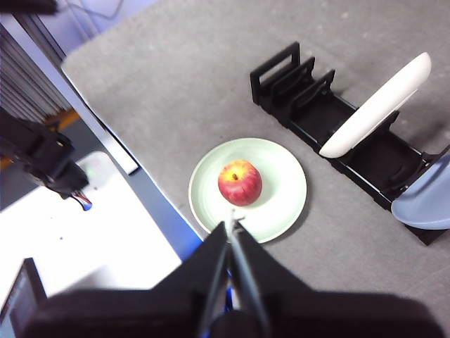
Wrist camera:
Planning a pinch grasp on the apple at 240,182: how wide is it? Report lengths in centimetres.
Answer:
around 7.4 centimetres
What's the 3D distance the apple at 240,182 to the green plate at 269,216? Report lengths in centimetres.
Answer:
around 8.1 centimetres
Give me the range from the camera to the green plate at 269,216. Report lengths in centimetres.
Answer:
around 52.4 centimetres
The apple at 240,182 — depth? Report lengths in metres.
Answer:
around 0.497 metres
